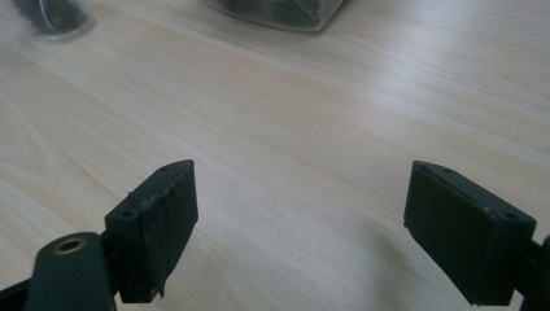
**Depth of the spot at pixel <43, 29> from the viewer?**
8.1 in

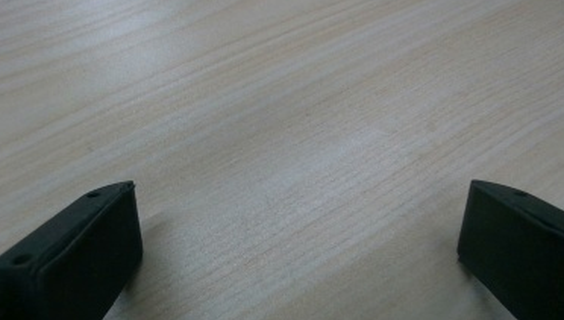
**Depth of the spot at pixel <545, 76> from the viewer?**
6.3 in

